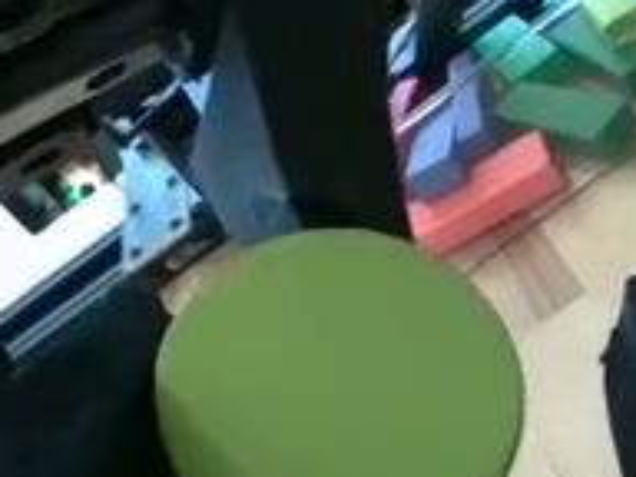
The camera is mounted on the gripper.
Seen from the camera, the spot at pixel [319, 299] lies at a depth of 91 mm.
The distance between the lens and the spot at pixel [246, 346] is 89 mm.
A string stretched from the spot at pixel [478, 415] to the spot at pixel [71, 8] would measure 71 mm.
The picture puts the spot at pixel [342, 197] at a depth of 129 mm.
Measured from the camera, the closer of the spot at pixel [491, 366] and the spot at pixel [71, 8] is the spot at pixel [491, 366].
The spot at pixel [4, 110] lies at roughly 131 mm from the camera.
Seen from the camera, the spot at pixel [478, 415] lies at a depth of 85 mm.
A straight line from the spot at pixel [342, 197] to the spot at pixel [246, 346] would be 44 mm long.
